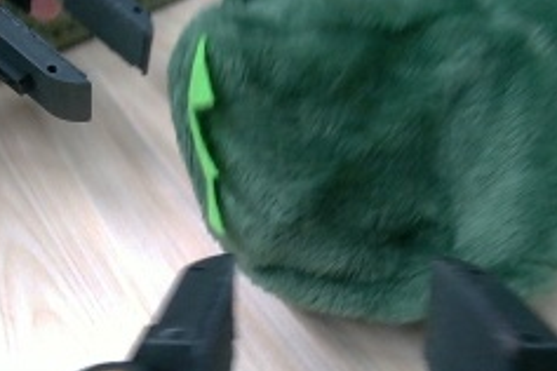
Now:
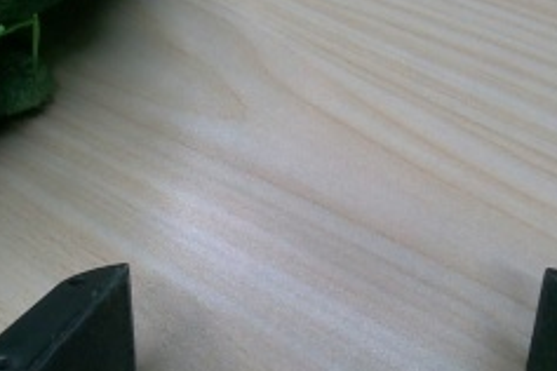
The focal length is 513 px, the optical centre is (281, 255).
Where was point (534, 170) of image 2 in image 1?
out of view
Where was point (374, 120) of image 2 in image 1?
out of view
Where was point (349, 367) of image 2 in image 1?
out of view
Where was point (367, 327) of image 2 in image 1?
out of view
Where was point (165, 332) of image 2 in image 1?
out of view
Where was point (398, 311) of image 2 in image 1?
out of view
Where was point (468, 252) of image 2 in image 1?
out of view
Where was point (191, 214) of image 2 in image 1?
out of view
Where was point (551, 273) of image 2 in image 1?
on the gripper
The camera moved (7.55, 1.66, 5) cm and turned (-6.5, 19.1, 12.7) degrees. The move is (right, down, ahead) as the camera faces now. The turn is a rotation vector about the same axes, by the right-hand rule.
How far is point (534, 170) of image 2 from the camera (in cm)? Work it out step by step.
Same point in image 1: out of view, so can't triangulate
Depth ≈ 12.7 cm
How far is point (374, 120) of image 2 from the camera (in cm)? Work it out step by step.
Same point in image 1: out of view, so can't triangulate
Depth ≈ 13.5 cm
